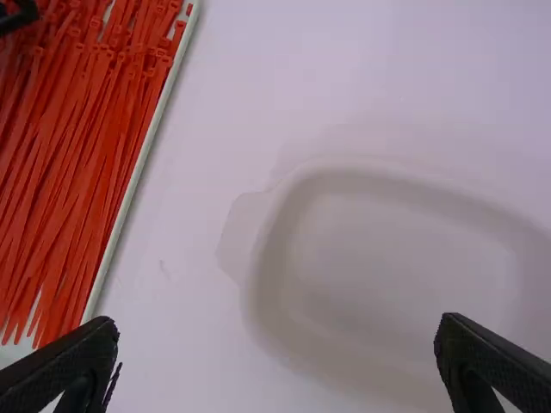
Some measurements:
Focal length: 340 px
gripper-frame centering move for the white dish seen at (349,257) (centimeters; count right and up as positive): 5.1, -6.5
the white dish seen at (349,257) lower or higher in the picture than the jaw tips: higher
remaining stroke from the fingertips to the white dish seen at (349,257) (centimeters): 13.5
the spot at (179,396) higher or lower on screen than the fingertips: lower
